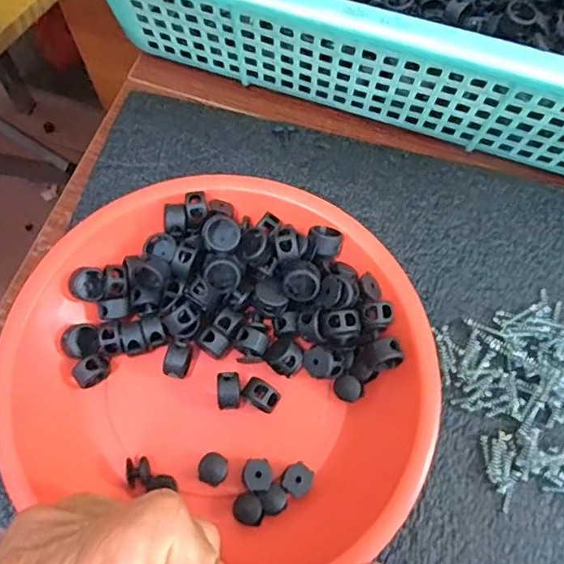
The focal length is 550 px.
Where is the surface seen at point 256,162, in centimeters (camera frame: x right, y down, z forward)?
(-1.5, -7.0, 32.0)

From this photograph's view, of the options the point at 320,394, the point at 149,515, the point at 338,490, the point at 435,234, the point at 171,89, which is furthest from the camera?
the point at 171,89

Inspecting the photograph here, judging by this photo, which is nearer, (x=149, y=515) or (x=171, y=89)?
(x=149, y=515)

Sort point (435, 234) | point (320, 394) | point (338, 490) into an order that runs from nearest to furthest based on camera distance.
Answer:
point (338, 490)
point (320, 394)
point (435, 234)

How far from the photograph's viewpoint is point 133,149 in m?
0.317

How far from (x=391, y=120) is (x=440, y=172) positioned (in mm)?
42

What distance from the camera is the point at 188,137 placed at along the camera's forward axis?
32.2cm

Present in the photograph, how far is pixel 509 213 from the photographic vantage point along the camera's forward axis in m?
0.316

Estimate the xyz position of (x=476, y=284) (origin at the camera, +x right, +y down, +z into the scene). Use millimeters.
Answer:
(102, 1, 299)

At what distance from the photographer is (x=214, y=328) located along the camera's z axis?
26.2cm

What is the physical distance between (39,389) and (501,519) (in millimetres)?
221

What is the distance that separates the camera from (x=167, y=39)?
0.325m

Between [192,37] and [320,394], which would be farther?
[192,37]

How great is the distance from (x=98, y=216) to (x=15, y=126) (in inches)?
34.02

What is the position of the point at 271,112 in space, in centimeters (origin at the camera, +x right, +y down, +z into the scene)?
(-0.7, -10.4, 33.8)

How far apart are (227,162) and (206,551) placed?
0.719 ft

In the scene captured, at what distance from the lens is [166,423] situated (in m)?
0.260

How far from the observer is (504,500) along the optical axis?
26.0 centimetres

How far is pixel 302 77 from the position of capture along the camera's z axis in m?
0.315

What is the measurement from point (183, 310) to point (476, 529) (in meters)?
0.166

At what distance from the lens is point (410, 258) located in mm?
302

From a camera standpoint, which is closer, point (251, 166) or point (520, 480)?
point (520, 480)

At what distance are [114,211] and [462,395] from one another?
0.641 feet
